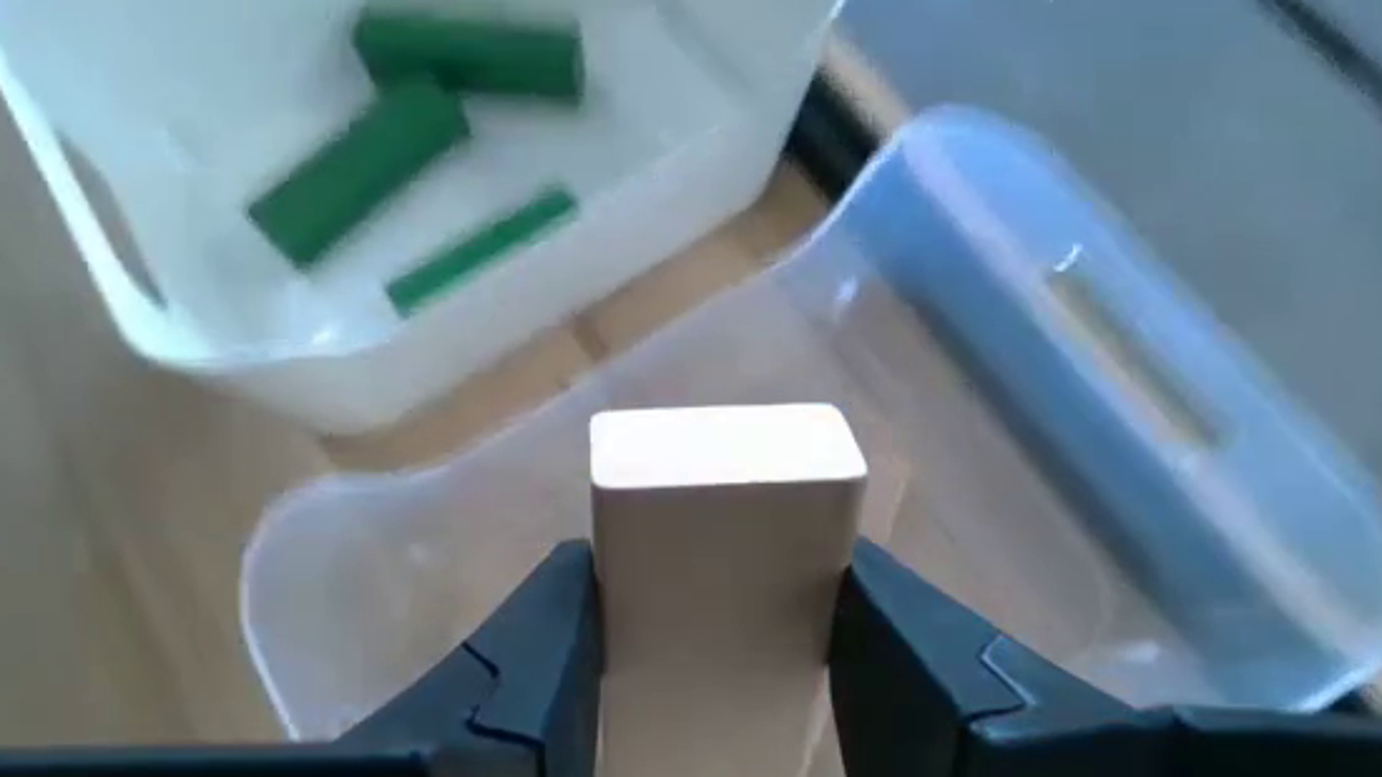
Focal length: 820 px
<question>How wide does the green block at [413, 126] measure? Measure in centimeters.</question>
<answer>About 2.5 cm.</answer>
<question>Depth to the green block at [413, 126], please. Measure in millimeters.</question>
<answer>About 269 mm.</answer>
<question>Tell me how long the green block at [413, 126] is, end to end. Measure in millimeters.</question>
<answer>About 76 mm.</answer>
